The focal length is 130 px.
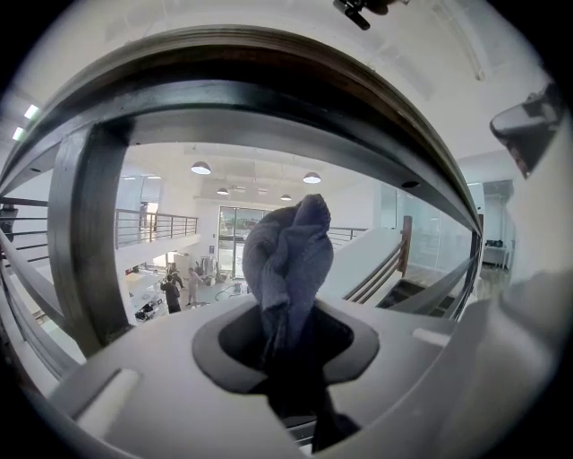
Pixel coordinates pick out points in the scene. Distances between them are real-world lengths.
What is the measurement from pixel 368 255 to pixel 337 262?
0.472 metres

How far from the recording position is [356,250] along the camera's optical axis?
1484 millimetres

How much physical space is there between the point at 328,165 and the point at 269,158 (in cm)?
181.1

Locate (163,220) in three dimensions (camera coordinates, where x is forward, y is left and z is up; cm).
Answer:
(291.4, 325.7, 28.8)

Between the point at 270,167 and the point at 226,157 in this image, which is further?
the point at 270,167

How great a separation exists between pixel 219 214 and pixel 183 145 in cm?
297.1

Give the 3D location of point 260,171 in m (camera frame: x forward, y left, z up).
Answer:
(4.446, 0.862, 2.056)

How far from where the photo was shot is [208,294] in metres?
4.409

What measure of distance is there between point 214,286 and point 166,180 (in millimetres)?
4260

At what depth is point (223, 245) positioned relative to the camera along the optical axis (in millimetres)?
5433

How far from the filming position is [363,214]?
105.26 inches

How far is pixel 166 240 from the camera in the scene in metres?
2.803

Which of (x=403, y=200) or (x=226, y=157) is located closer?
(x=403, y=200)

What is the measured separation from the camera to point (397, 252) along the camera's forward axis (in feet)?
5.459

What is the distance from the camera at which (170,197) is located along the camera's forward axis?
3130 millimetres

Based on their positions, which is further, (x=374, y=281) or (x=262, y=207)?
(x=262, y=207)

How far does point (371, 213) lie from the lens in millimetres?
2460
